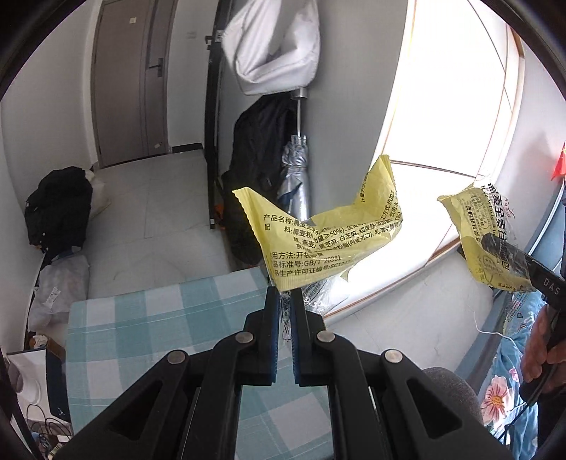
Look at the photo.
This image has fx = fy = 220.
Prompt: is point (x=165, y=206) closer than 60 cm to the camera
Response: nope

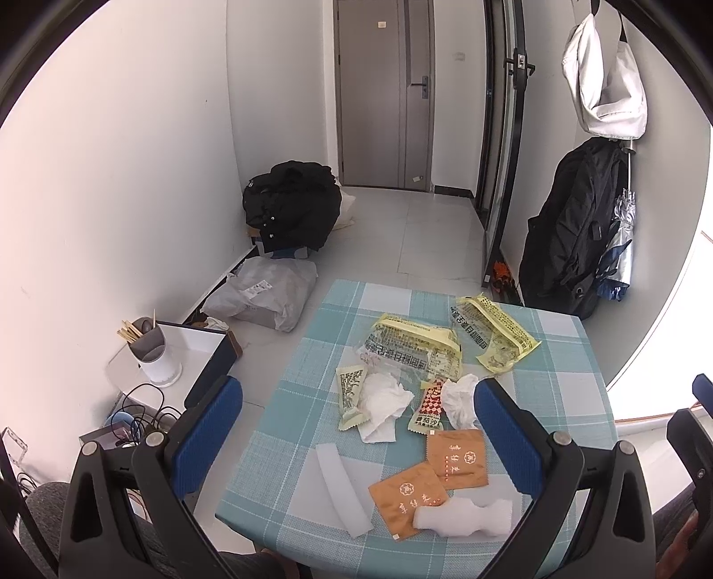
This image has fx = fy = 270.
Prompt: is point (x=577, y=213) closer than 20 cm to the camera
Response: nope

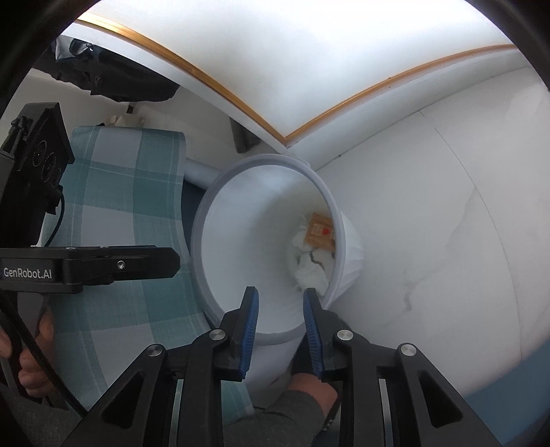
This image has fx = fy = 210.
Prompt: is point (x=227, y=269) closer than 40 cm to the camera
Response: yep

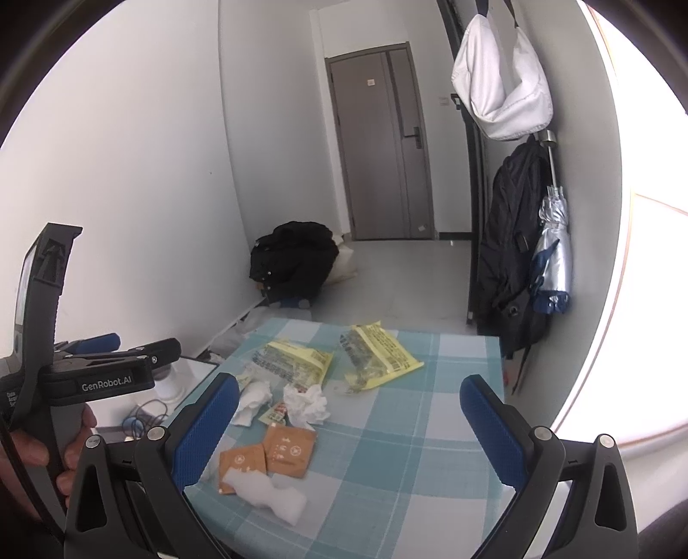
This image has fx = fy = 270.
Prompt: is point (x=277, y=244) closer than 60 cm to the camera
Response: nope

